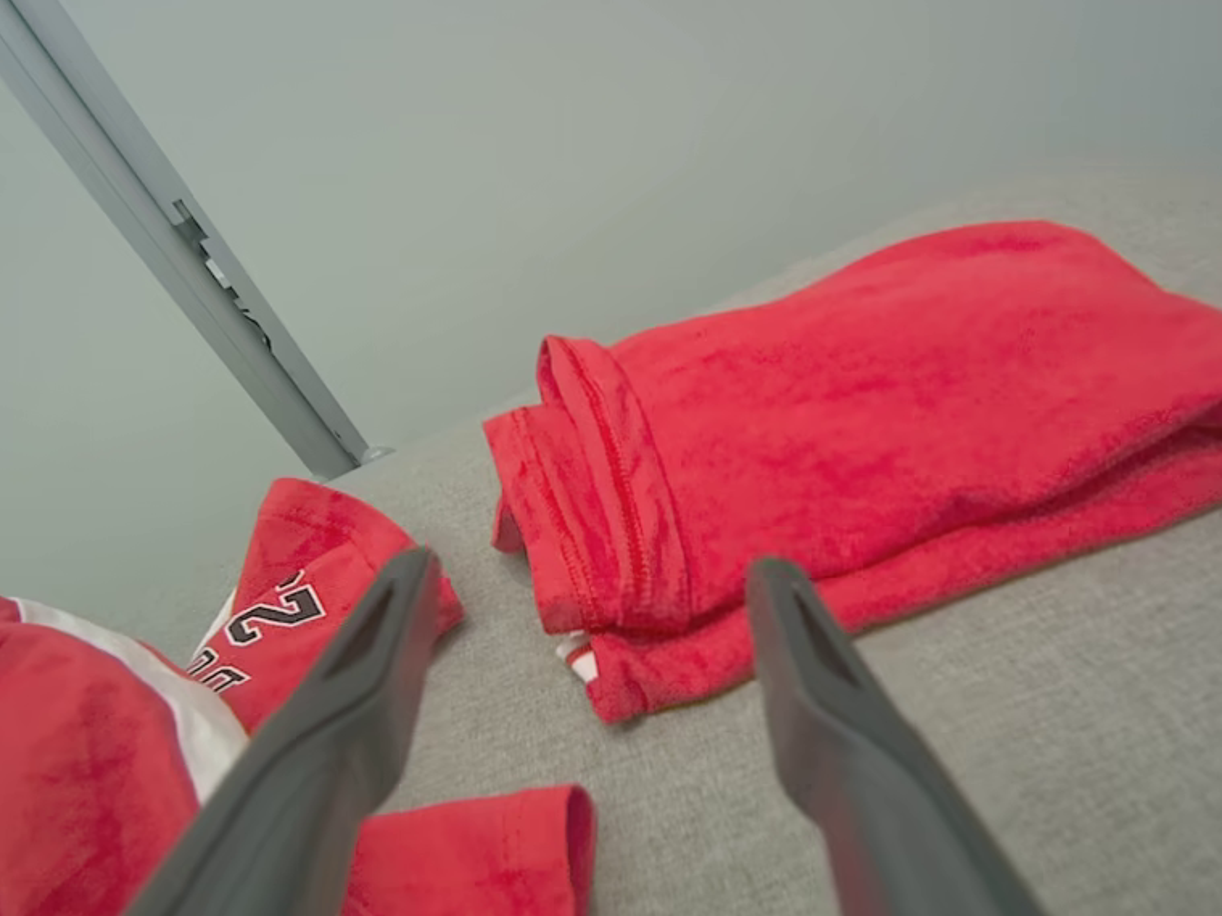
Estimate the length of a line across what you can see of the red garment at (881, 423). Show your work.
Physical size ≈ 19.7 cm
Edges: (528, 553), (1205, 304)
Size in pixels = √((1205 - 528)² + (553 - 304)²) = 721 px
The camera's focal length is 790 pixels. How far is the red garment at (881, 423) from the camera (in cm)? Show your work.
Distance from the camera = focal length × physical size / size in pixels = 790 × 19.7 / 721 = 21.6 cm
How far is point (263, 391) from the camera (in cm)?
71.7
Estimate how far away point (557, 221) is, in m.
0.66
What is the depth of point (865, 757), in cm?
7.5
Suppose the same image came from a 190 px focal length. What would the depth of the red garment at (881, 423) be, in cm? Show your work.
Distance from the camera = focal length × physical size / size in pixels = 190 × 19.7 / 721 = 5.2 cm
